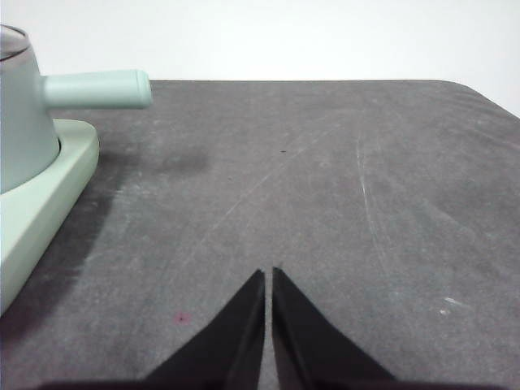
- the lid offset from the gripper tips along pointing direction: 18.3 centimetres
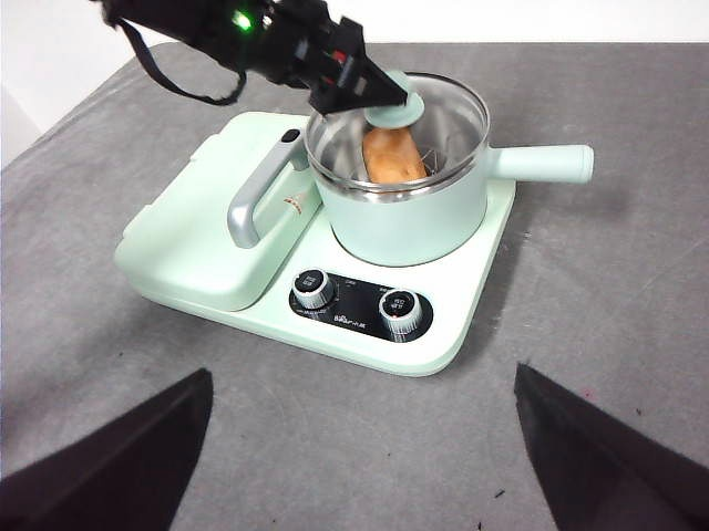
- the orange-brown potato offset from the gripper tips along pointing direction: 31.5 centimetres
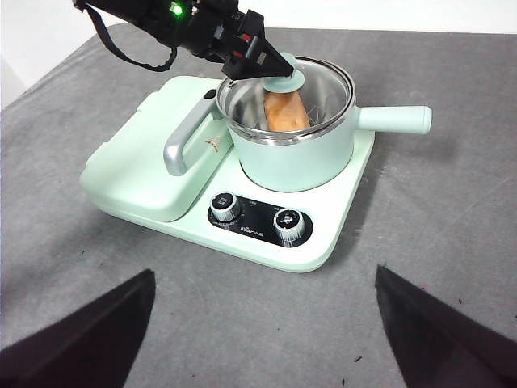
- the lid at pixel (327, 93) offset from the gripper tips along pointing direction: 36.6 centimetres
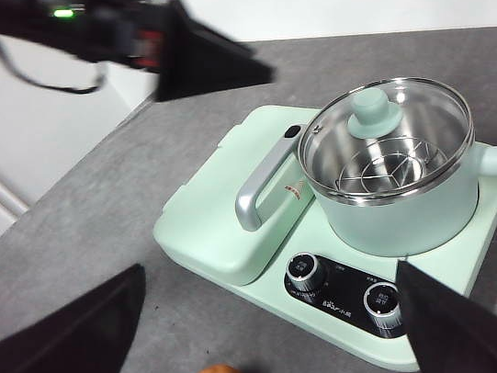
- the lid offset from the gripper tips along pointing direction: 30.0 centimetres
